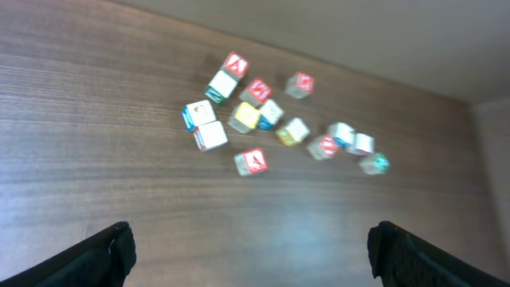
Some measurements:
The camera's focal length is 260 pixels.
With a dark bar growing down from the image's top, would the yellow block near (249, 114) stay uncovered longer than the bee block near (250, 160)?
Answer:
no
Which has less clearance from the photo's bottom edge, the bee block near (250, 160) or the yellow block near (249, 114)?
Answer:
the bee block
